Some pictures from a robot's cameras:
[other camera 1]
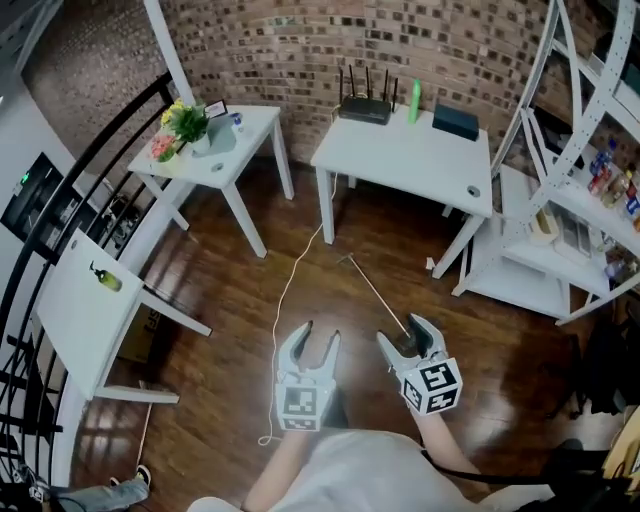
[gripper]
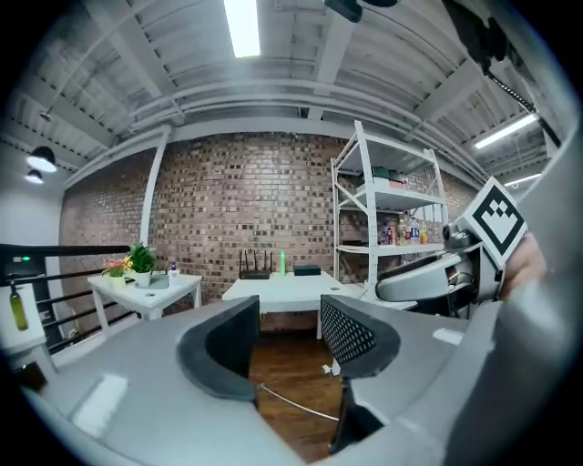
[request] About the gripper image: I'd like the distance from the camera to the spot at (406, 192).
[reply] 3 feet
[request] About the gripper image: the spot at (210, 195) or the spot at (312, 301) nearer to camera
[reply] the spot at (312, 301)
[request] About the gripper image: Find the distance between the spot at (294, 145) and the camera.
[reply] 5 feet
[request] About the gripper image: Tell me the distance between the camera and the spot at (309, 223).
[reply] 4 feet
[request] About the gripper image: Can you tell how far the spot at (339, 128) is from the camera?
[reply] 5 feet
